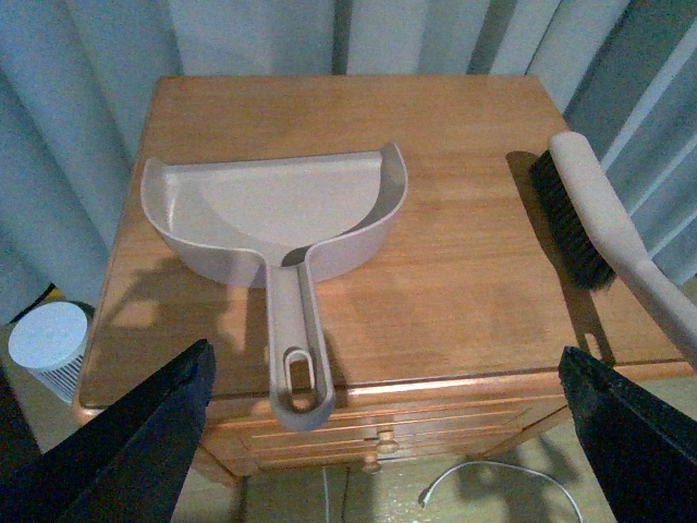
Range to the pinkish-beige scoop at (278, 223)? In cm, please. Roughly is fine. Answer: 39 cm
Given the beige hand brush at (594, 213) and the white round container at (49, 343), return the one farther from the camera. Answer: The white round container
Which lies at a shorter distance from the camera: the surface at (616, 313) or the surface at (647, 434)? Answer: The surface at (647, 434)
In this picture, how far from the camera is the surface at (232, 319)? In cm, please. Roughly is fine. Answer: 33 cm
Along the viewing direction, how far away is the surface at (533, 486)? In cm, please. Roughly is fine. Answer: 76 cm
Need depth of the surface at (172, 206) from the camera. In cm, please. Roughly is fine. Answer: 39 cm
